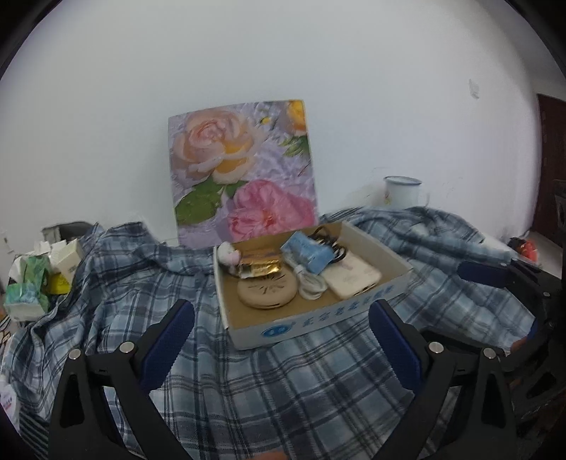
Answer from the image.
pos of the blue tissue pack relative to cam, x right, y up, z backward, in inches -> (1.5, -0.8, -11.5)
